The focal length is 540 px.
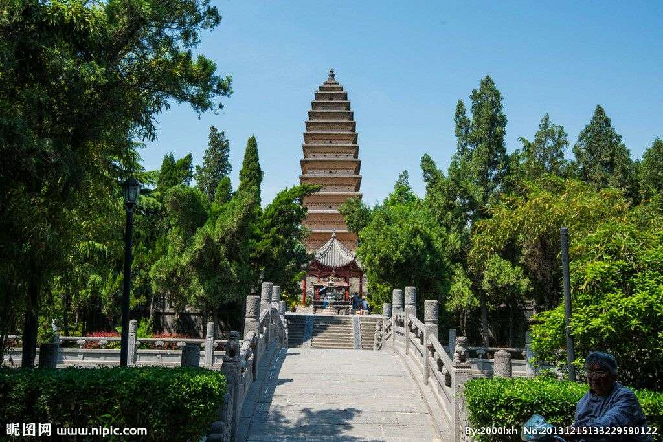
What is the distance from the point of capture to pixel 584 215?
15.4 m

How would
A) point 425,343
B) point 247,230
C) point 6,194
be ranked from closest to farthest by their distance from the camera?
point 6,194 < point 425,343 < point 247,230

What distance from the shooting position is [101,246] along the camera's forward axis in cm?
1155

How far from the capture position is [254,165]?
2539 centimetres

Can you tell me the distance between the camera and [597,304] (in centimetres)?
739

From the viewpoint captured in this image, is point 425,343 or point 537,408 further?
point 425,343

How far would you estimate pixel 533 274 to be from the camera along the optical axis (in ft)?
61.5

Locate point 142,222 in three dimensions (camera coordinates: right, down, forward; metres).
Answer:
(-8.12, 0.08, 23.20)

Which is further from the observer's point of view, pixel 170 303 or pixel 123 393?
pixel 170 303

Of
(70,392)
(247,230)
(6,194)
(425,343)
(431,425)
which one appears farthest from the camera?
(247,230)

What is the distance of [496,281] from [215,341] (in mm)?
9594

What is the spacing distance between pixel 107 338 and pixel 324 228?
20.7 m

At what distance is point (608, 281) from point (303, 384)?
5.00 meters

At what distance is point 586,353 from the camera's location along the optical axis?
7.59 m

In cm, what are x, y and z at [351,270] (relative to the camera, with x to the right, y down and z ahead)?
(94, 237, 2564)

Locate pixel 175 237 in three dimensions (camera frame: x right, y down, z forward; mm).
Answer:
(-5905, 636, 20375)

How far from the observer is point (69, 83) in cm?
650

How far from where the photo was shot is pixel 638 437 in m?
3.16

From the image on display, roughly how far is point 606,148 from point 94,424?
23.7 meters

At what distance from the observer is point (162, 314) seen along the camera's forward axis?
2273 cm

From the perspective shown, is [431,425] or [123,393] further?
[431,425]

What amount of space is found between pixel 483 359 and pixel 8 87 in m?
13.5

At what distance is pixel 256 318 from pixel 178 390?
486 cm
